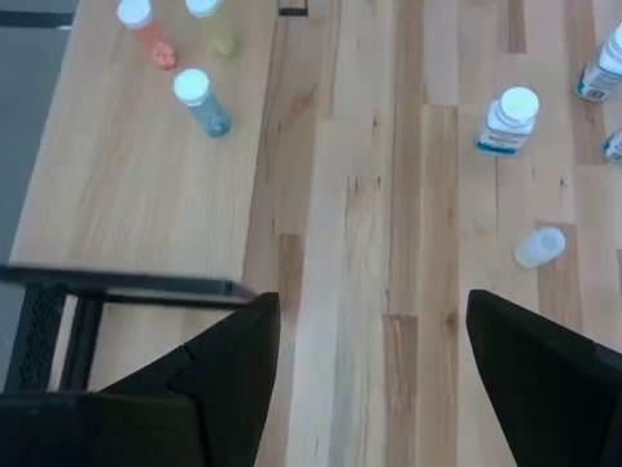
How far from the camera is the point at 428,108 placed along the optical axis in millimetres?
519

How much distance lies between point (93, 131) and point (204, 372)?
1.239 ft

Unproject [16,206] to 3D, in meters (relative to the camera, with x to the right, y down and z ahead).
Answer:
(-0.956, -0.086, 1.409)

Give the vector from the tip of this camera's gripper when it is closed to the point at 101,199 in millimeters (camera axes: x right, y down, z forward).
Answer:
(-192, -49, 254)

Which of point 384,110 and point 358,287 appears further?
point 384,110

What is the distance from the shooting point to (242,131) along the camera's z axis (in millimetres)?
369

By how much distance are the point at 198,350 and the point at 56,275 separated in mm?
292

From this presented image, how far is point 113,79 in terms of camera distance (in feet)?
1.294

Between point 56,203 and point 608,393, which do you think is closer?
point 608,393

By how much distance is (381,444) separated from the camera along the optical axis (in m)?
0.426

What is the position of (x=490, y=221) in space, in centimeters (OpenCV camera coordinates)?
(20.8, -1.4, 47.4)

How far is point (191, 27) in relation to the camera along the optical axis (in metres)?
0.403

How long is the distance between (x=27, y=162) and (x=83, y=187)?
1.330 m

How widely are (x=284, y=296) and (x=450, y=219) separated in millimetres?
210

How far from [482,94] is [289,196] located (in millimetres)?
275

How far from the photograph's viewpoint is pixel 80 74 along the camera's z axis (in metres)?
0.398

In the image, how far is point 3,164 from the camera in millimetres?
1457

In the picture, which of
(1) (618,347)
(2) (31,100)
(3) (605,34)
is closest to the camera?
(1) (618,347)

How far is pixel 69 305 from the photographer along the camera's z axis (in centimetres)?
47.8

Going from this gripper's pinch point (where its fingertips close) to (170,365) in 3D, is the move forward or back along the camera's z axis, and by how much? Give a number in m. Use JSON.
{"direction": "back", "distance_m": 0.040}

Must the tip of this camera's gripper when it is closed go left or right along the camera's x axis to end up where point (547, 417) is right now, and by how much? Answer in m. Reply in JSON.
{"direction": "right", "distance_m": 0.025}

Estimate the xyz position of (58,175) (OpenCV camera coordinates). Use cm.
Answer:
(-21.6, -4.9, 37.1)

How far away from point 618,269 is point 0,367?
5.062 ft

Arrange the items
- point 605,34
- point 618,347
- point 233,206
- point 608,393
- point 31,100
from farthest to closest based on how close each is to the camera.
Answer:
1. point 31,100
2. point 605,34
3. point 618,347
4. point 233,206
5. point 608,393

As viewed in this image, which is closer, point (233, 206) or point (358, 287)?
point (233, 206)

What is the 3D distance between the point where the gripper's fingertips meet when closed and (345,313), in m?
0.362

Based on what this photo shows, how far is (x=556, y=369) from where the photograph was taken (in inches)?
2.64
